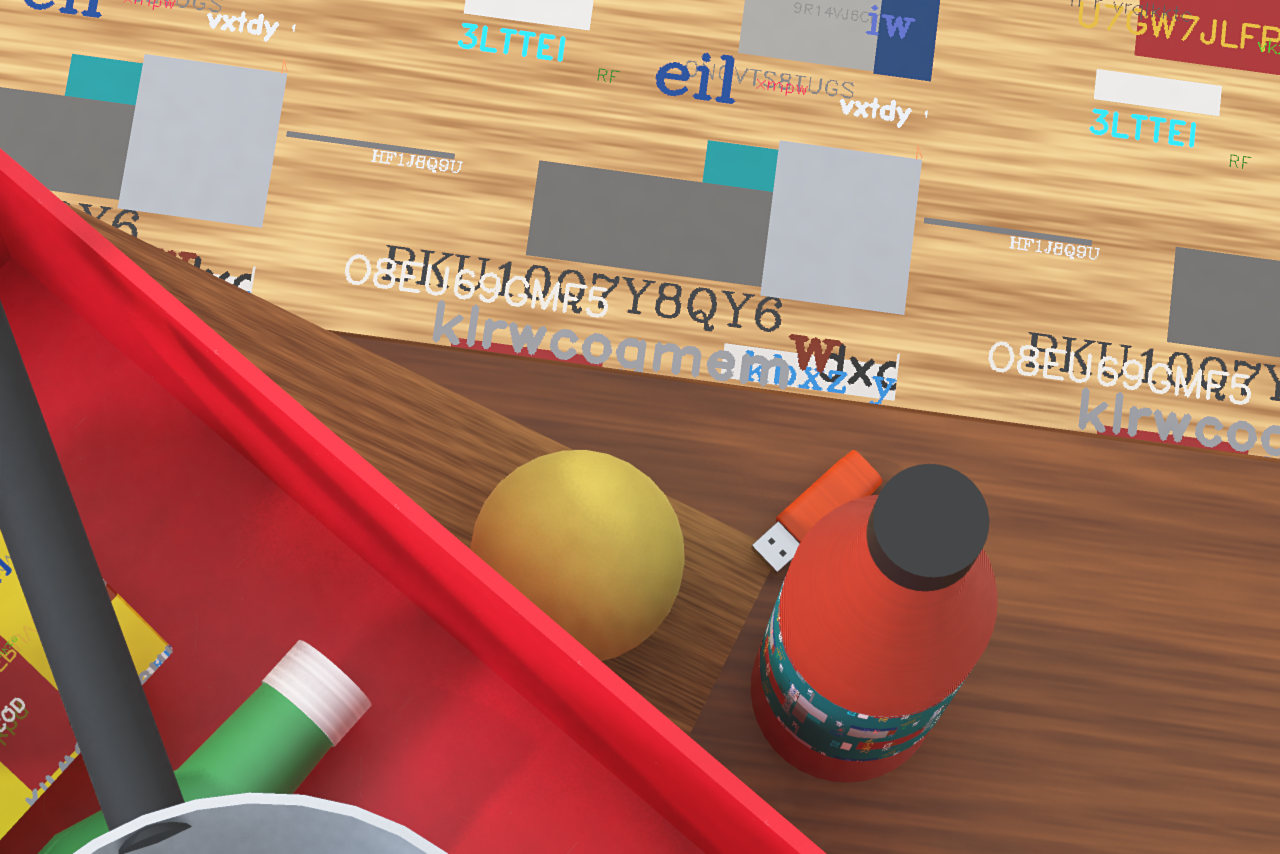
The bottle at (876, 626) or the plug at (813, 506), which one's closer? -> the bottle
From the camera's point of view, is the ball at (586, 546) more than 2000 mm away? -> no
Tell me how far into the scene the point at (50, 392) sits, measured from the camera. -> roughly 1163 mm
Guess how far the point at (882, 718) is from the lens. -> roughly 1036 mm
